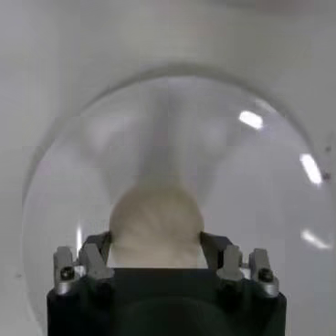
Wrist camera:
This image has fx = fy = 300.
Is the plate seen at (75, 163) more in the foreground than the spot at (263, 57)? Yes
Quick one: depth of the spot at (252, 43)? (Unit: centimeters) 32.6 cm
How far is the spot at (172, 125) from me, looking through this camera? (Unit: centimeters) 30.1 cm
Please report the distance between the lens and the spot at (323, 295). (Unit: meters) 0.351 m
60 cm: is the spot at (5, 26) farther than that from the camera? No
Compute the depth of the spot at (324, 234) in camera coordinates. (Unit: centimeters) 34.5 cm
